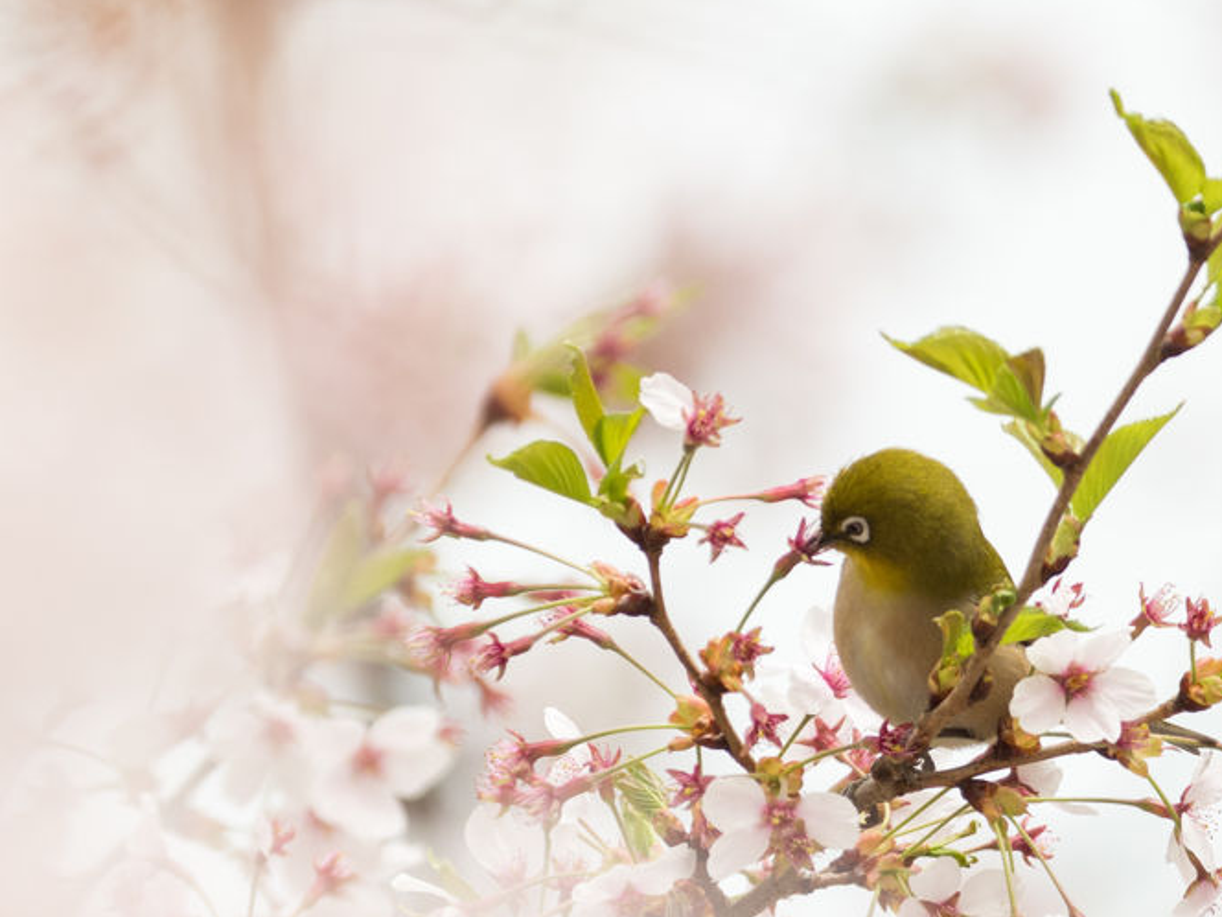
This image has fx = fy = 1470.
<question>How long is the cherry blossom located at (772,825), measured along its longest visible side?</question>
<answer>~30 mm</answer>
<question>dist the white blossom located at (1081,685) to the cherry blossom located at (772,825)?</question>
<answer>~68 mm</answer>
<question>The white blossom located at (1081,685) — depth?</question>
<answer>~297 mm</answer>
